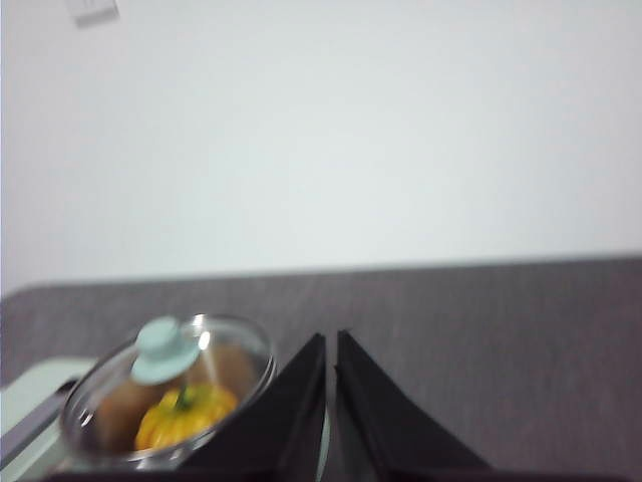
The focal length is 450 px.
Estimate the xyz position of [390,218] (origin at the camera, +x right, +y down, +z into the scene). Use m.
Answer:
(0.104, -0.036, 0.759)

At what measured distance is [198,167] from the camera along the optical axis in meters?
0.800

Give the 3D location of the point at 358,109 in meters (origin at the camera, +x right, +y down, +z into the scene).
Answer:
(0.046, -0.201, 0.701)

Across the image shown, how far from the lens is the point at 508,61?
0.629 meters

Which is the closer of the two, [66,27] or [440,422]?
[440,422]

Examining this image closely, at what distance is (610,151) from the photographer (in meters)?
0.643

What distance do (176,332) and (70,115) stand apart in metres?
0.657

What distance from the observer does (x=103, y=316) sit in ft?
2.593

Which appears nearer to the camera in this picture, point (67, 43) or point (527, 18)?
point (527, 18)

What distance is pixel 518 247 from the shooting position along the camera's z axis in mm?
724

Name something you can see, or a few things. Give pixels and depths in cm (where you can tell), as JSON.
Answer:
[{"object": "pumpkin", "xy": [186, 414], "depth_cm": 36.5}, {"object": "glass lid", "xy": [170, 386]}]

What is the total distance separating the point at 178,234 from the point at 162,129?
19.8 cm

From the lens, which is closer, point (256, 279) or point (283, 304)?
point (283, 304)

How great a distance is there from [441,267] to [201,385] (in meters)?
0.480

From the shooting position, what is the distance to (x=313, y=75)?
69.6cm

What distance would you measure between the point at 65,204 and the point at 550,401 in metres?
0.892

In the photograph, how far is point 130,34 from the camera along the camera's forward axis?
0.731 metres

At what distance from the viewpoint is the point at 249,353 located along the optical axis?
1.278 feet
